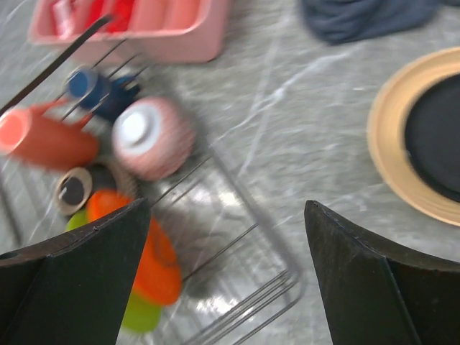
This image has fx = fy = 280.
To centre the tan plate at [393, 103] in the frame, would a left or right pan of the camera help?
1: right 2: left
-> 1
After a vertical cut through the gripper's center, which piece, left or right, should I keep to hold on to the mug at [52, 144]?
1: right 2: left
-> 2
